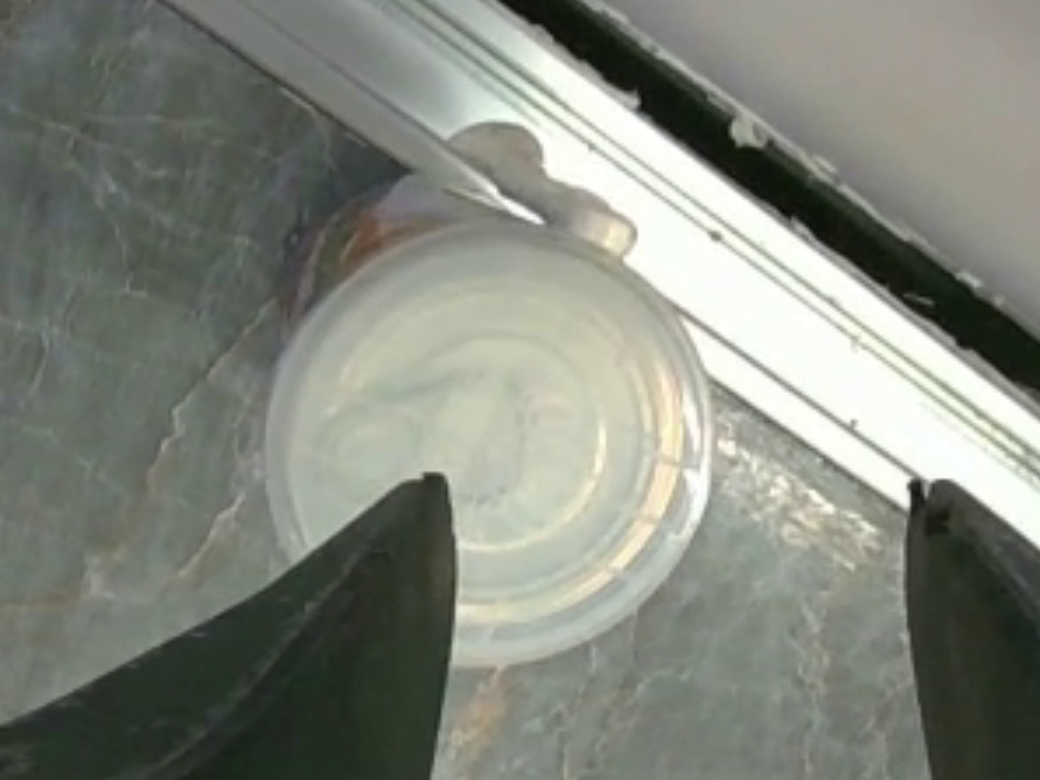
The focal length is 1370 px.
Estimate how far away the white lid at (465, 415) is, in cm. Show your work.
Actual size: about 6.5 cm
Endpoints: (311, 314), (677, 554)
Size in pixels = sqrt((677 - 311)^2 + (554 - 314)^2) = 438 px
Depth = focal length * actual size / size in pixels = 1370 * 6.5 / 438 = 20.3 cm
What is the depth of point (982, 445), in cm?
44.1
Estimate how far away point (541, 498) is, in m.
0.203
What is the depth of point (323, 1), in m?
0.351
